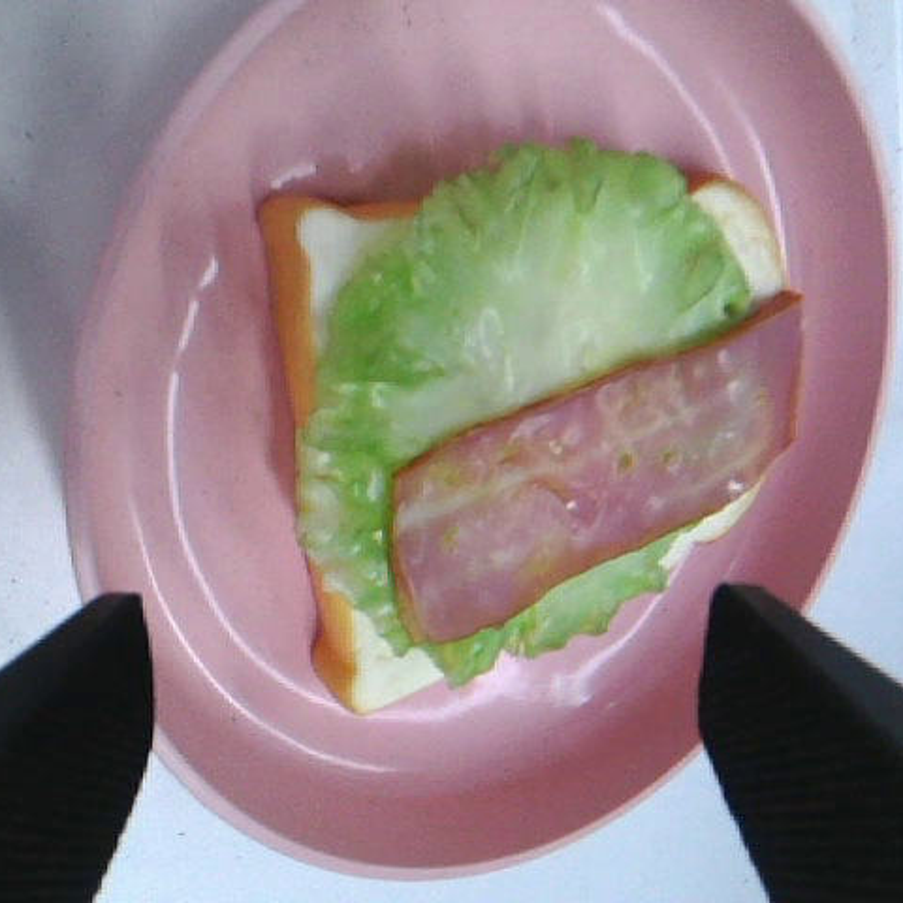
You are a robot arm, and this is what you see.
The spot occupied by the lettuce at pixel (x=522, y=283) is where the bacon at pixel (x=587, y=473) needs to end up; what move in the camera's left/right, up/down and forward/back directions gets it there? In m, please. Use signs: + is right and down and forward.
Answer:
(-0.016, -0.039, -0.017)
In the camera image, which side of the hand is the plate at pixel (x=183, y=473) on: right or left?
Answer:
left
In this photo, which way must the lettuce travel vertically to reach the plate at pixel (x=183, y=473): up or down?
Answer:
down
